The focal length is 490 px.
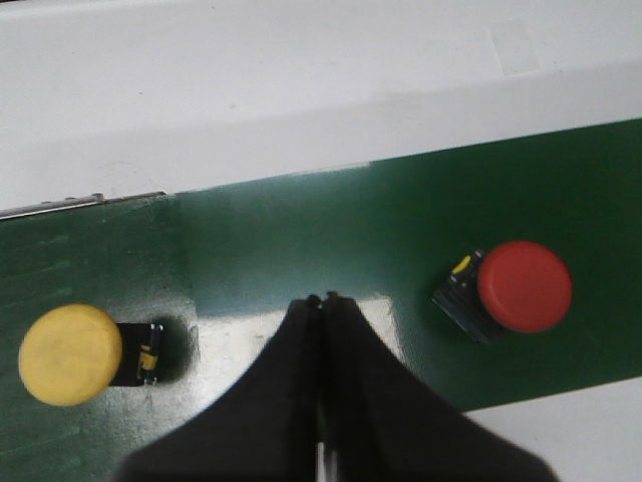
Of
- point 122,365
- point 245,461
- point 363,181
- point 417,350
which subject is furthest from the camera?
point 363,181

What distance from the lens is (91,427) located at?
0.824ft

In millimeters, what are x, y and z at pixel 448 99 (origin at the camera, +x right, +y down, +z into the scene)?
(98, -91, 380)

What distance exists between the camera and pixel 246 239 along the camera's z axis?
279 mm

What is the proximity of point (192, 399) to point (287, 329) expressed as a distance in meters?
0.181

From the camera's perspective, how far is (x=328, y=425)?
10.0 cm

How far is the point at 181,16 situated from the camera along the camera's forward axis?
39.3cm

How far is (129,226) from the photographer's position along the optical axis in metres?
0.278

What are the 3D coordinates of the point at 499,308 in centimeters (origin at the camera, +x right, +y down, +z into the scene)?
(7.9, 4.0, 21.9)

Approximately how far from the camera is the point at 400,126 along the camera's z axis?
37.3 cm

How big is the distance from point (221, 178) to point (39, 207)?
0.390ft

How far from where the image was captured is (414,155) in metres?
0.294

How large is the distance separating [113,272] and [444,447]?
246mm

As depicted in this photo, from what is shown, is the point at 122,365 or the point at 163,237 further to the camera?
the point at 163,237

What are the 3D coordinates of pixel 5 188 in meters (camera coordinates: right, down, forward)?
(-0.223, -0.021, 0.350)

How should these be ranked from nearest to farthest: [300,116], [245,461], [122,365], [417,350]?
[245,461] → [122,365] → [417,350] → [300,116]

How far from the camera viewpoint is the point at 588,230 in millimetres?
285

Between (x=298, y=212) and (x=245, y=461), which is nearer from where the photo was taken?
(x=245, y=461)

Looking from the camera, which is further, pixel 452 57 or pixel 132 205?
pixel 452 57

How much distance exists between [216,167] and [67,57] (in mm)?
146

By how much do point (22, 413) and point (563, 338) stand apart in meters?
0.286

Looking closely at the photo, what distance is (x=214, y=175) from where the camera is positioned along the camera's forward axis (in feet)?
1.174

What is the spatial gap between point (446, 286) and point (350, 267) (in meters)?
0.053
